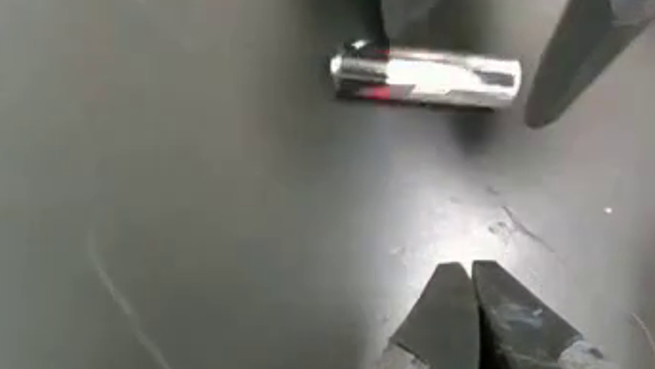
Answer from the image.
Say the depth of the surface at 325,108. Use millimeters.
162 millimeters
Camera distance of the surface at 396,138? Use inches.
6.4 inches
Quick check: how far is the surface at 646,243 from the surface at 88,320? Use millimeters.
145 millimeters
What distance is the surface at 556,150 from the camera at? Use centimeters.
16.7 centimeters
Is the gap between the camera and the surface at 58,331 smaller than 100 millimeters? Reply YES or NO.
NO
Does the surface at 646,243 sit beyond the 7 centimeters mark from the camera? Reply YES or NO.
YES
